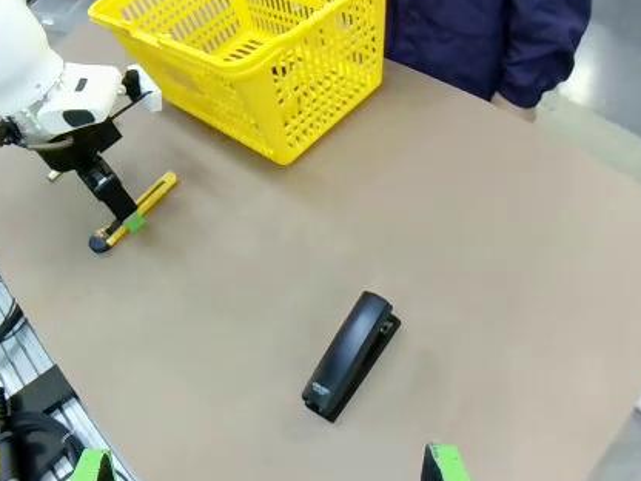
estimated depth of pixel <612, 5>:
2.24 meters
lens-to-pixel <125, 179> distance:
0.74 meters
estimated depth of pixel <583, 218>:
0.56 meters
pixel <538, 470> range from camera:
0.43 meters
